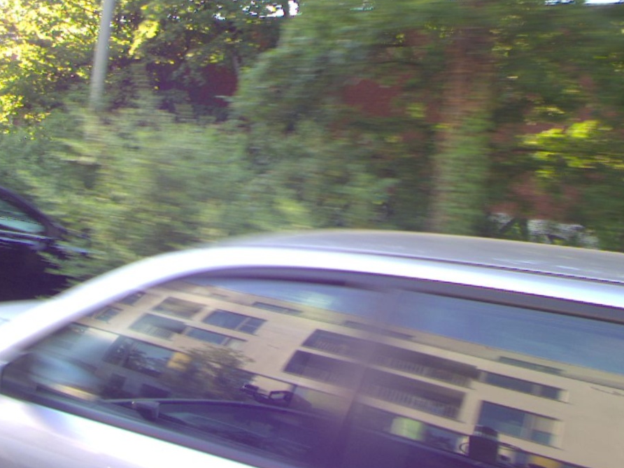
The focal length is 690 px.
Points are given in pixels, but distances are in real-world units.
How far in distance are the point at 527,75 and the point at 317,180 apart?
1688mm

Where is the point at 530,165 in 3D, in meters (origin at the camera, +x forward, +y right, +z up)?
(7.11, 2.01, 0.63)

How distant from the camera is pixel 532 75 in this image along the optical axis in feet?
16.9

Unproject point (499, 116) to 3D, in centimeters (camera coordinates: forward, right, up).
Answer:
(711, 175, 109)

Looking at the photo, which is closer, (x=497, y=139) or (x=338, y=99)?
(x=338, y=99)

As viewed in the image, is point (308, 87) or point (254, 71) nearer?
point (308, 87)

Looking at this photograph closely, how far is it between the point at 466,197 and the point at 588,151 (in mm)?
2757

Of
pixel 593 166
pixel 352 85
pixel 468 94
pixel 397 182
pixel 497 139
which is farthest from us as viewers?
pixel 593 166

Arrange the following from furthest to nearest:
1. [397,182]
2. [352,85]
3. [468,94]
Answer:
1. [397,182]
2. [352,85]
3. [468,94]

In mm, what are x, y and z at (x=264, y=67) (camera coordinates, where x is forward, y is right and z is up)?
(6702, -482, 1552)

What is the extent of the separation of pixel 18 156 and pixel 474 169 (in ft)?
23.6

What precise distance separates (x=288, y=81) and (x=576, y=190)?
2714 mm

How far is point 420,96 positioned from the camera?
830 cm

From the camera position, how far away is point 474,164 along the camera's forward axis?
5455mm

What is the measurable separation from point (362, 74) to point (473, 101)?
880mm

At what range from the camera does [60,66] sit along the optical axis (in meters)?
20.0

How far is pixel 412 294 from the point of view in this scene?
164 cm

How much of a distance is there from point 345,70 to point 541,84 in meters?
1.65

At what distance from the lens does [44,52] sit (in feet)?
68.1

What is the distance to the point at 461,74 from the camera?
545 cm

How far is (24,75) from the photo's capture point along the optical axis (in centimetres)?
2350

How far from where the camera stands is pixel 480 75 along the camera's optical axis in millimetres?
5447

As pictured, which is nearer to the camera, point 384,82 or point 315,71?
point 315,71
